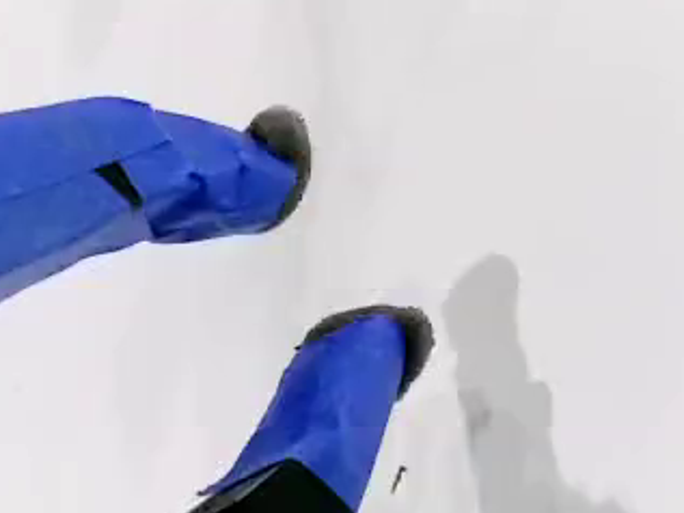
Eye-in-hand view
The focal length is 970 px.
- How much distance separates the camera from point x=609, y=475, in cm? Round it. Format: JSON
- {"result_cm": 15}
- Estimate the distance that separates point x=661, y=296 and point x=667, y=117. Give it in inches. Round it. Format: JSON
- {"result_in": 1}
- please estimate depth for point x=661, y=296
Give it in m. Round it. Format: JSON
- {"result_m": 0.15}
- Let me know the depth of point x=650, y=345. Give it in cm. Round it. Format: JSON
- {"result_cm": 15}
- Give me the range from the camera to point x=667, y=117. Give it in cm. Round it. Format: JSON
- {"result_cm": 15}
